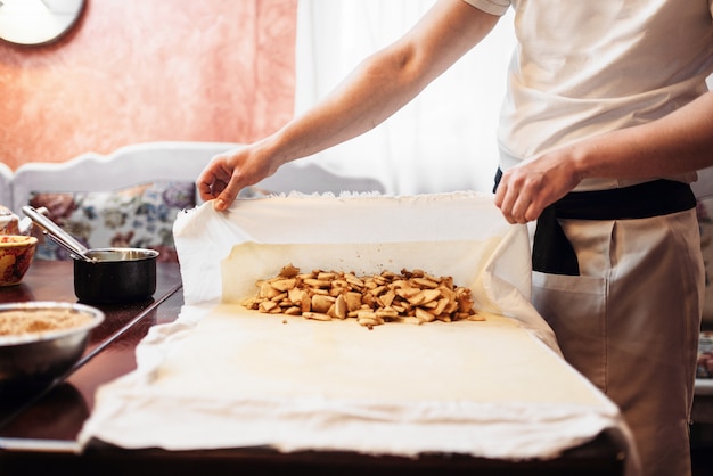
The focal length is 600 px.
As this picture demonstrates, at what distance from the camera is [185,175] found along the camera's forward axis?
119 inches

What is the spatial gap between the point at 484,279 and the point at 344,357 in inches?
16.5

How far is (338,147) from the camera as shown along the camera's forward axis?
117 inches

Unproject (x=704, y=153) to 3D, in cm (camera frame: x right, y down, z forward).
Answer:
(59, -14, 102)

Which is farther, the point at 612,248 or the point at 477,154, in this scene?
the point at 477,154

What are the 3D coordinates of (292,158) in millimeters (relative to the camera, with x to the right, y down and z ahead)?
(-149, -183, 1380)

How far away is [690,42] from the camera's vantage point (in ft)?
3.84

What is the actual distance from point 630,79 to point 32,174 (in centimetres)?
289

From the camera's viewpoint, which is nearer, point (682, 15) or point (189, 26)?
point (682, 15)

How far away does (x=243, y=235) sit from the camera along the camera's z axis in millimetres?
1254

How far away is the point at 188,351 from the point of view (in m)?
0.85

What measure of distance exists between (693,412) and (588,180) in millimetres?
1376

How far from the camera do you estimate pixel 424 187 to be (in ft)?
9.66

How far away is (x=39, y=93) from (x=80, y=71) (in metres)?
0.25

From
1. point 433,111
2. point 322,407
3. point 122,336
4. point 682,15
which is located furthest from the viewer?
point 433,111

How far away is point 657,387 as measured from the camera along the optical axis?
1226 millimetres

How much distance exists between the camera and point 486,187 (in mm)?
2914

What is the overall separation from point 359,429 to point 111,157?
9.07ft

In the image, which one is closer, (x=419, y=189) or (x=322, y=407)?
(x=322, y=407)

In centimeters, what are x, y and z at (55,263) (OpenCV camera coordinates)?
(-92, 8, 183)

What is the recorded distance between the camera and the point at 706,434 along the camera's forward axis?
2.26 meters

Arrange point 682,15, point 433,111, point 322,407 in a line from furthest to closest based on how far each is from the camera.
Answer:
1. point 433,111
2. point 682,15
3. point 322,407

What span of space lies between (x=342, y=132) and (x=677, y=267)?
2.55ft
